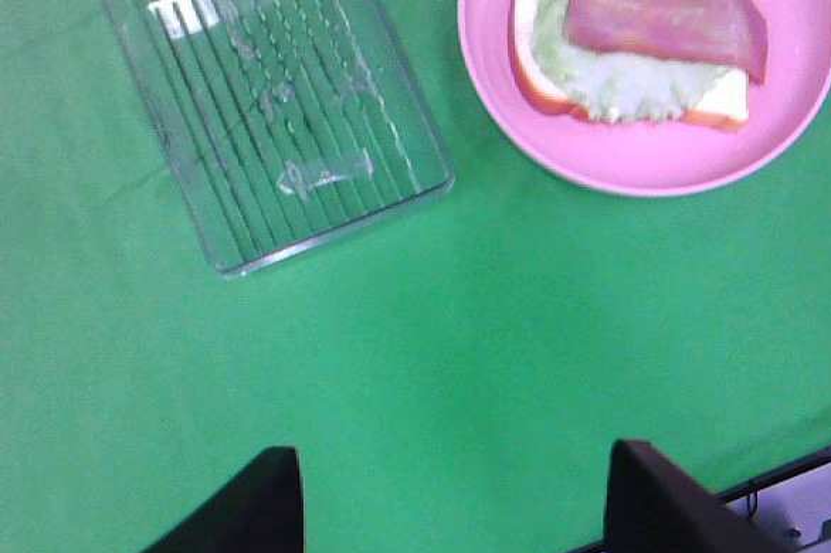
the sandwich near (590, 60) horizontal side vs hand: right
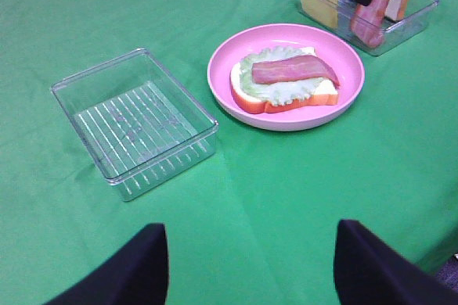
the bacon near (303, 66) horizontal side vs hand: right
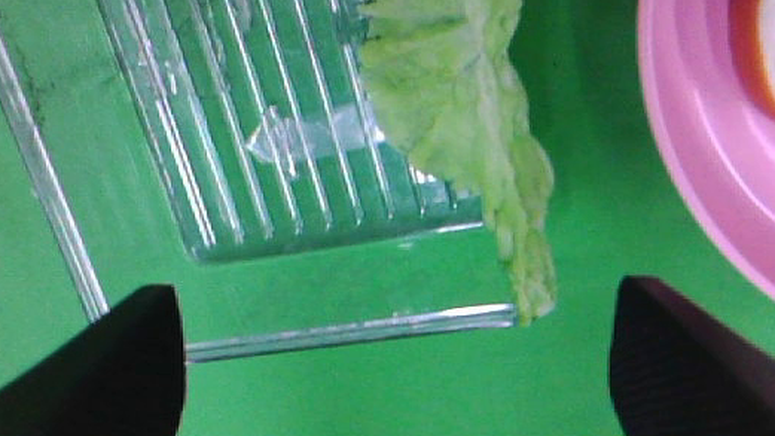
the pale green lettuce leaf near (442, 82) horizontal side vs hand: right
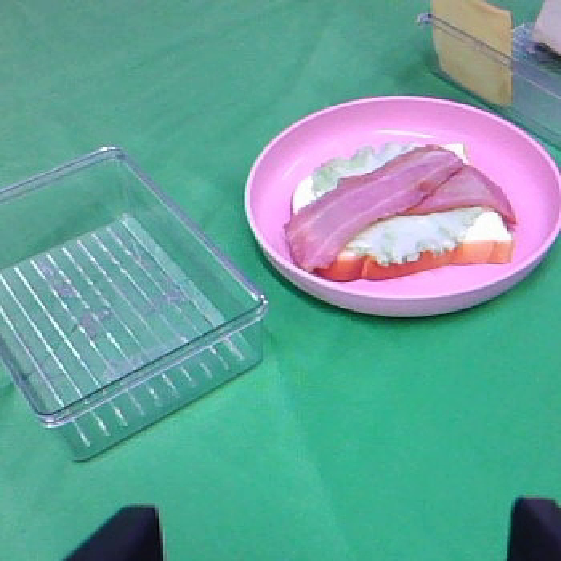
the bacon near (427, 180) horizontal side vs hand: right
